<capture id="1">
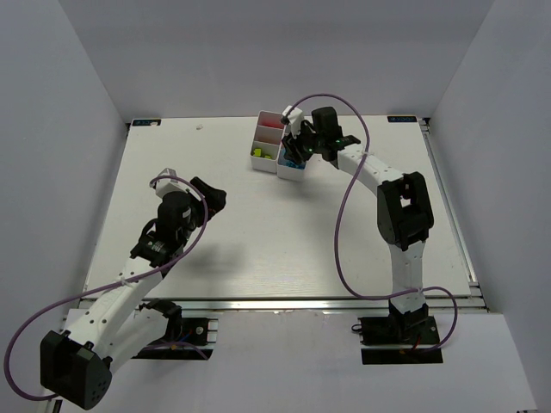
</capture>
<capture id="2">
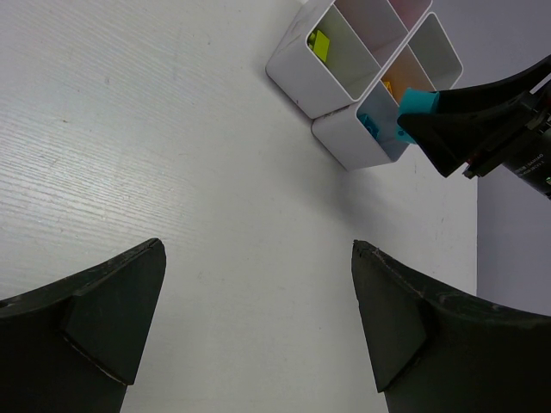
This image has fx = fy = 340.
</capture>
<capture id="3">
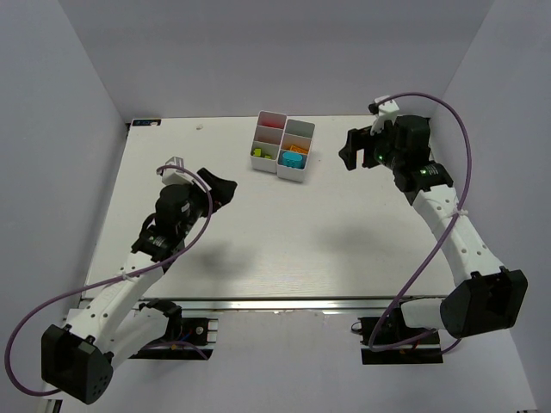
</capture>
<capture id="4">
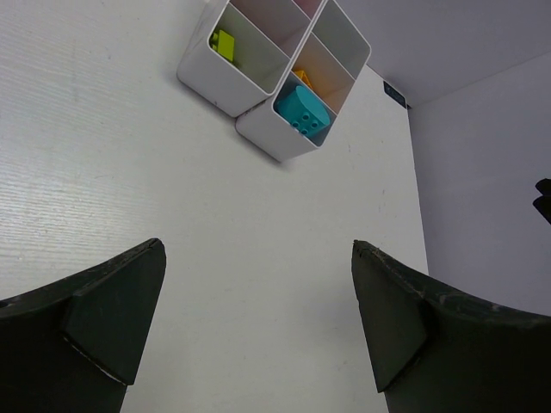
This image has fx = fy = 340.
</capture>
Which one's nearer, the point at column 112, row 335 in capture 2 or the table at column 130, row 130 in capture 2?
The point at column 112, row 335 in capture 2

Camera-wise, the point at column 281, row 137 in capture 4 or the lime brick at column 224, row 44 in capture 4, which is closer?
The lime brick at column 224, row 44 in capture 4

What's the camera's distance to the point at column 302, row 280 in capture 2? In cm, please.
40.2 cm

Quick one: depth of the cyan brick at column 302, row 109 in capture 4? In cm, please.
39.2 cm

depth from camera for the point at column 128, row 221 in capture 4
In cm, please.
32.2 cm

